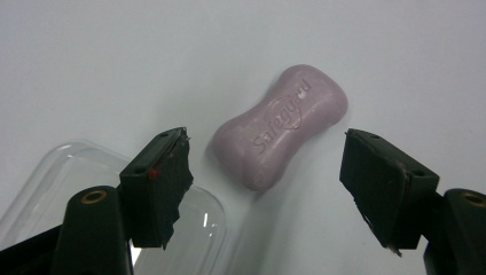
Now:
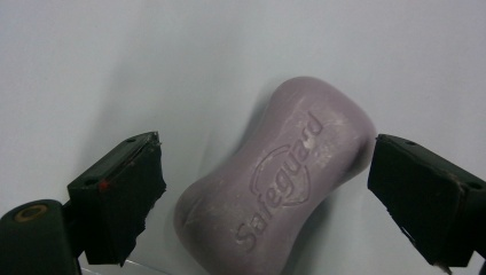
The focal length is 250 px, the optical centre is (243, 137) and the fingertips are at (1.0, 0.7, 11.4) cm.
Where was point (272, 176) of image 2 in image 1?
[278, 112]
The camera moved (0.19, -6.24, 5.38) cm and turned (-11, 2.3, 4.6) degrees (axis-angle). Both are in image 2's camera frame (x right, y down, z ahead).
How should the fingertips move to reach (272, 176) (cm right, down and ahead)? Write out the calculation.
Same point in image 1: (278, 112)
Lens distortion: small
With the camera's turn undone = (278, 112) rotated by (11, -2.3, -4.6) degrees = (265, 60)
Shift in y = 60 - 176 = -116 px
Pixels from centre = 60 - 137 = -77 px
Depth = (focal length * move down - pixels from centre * move ahead) / shift = (250 * (-6.24) - (-77) * 5.38) / (-116) = (-1560 - (-414.26)) / (-116) = -1145.74 / (-116) = 9.9 cm
Right of the camera = (x - centre x) * depth / focal length = (272 - 243) * 9.9 / 250 = 1.1 cm
Down from the camera = (y - centre y) * depth / focal length = (176 - 137) * 9.9 / 250 = 1.5 cm
Offset = (right, down, depth) - fingertips = (1.1, 1.5, 9.9) - (1.0, 0.7, 11.4) = (0.1, 0.8, -1.5) cm
Between the fingers? yes
